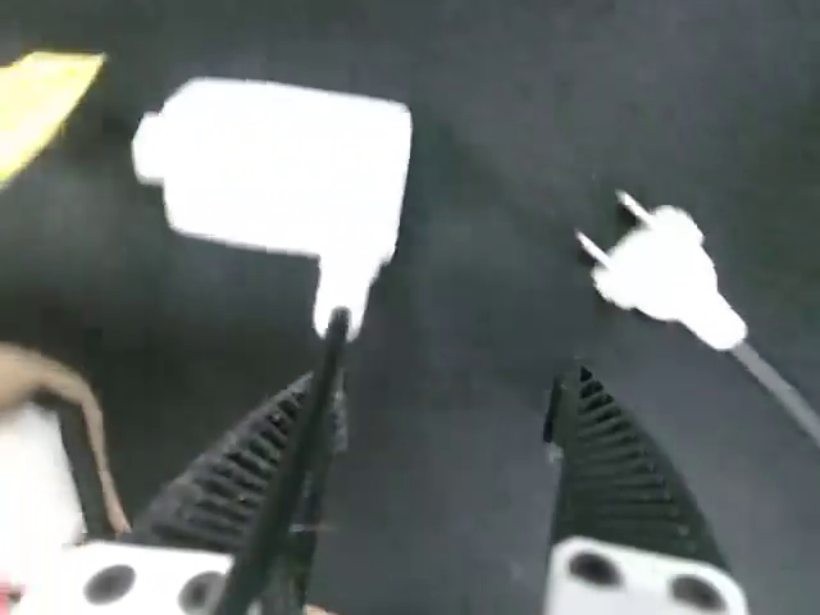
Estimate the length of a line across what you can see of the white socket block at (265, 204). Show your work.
Real size ≈ 5.2 cm
Edge pixels: (163, 188), (398, 225)
Size in the image = √((398 − 163)² + (225 − 188)²) = 238 px
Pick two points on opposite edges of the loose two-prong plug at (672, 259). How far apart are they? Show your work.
Real size ≈ 2.5 cm
Edge pixels: (648, 315), (691, 218)
Size in the image = √((691 − 648)² + (315 − 218)²) = 106 px
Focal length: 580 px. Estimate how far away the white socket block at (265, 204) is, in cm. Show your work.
Depth = focal length × real size ÷ size in the image = 580 × 5.2 ÷ 238 = 12.7 cm
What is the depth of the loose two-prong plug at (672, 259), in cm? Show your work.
Depth = focal length × real size ÷ size in the image = 580 × 2.5 ÷ 106 = 13.7 cm
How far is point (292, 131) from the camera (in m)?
0.120
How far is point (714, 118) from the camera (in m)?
0.128
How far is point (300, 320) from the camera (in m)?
0.157
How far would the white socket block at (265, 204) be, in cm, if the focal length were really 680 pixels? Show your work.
Depth = focal length × real size ÷ size in the image = 680 × 5.2 ÷ 238 = 14.9 cm
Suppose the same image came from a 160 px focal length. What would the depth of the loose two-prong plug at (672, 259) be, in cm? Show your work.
Depth = focal length × real size ÷ size in the image = 160 × 2.5 ÷ 106 = 3.8 cm
